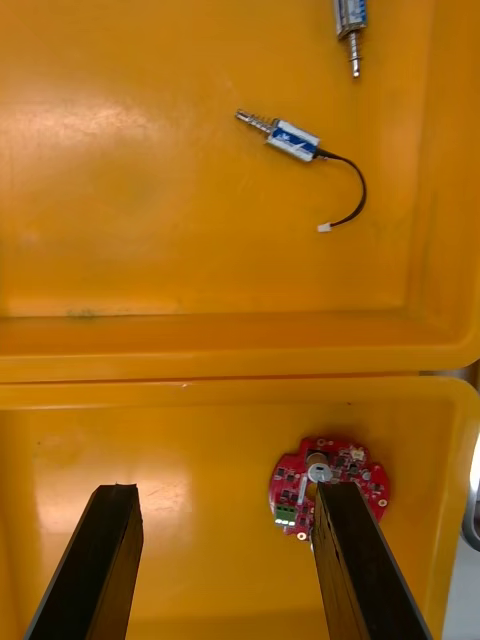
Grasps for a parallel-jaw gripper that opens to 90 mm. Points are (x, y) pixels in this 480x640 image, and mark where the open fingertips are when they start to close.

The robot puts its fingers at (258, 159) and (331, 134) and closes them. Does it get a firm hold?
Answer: Yes

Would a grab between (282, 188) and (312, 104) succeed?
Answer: Yes

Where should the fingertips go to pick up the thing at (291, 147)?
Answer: [[275, 171], [302, 114]]

